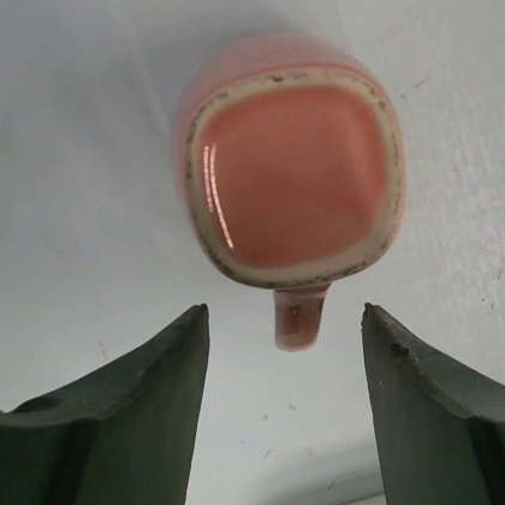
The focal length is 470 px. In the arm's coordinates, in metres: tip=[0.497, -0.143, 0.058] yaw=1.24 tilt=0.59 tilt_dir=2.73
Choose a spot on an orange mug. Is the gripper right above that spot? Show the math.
Orange mug: pixel (291, 162)
Spot straight below the gripper: (285, 315)
Error right in the picture ≈ -0.001 m
Error up in the picture ≈ 0.052 m
Picture right, in the arm's axes = (cos(yaw), sin(yaw)) = (cos(1.24), sin(1.24)) = (0.325, 0.946)
Picture up, in the arm's axes = (-sin(yaw), cos(yaw)) = (-0.946, 0.325)
Move = error right * picture right + error up * picture up = -0.001 * (0.325, 0.946) + 0.052 * (-0.946, 0.325) = (-0.050, 0.016) m
Target = tip + move = (0.497, -0.143) + (-0.050, 0.016) = (0.447, -0.127) m
Distance to move = sqrt((-0.050)^2 + 0.016^2) = 0.052 m
Lined up (within 0.02 m)? 0.052 >= 0.02, so no
